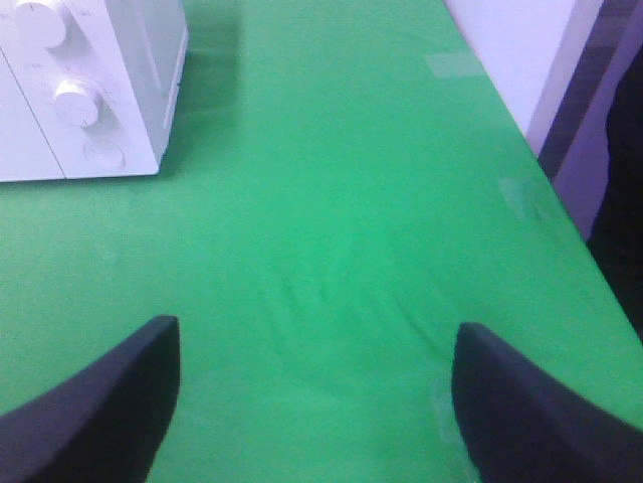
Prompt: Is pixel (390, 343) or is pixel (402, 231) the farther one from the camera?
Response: Pixel (402, 231)

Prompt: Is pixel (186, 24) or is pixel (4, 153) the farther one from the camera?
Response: Pixel (186, 24)

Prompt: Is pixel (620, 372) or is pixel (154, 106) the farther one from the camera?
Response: Pixel (154, 106)

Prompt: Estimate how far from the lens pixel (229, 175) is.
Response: 20.7 inches

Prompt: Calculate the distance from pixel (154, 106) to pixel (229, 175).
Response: 3.9 inches

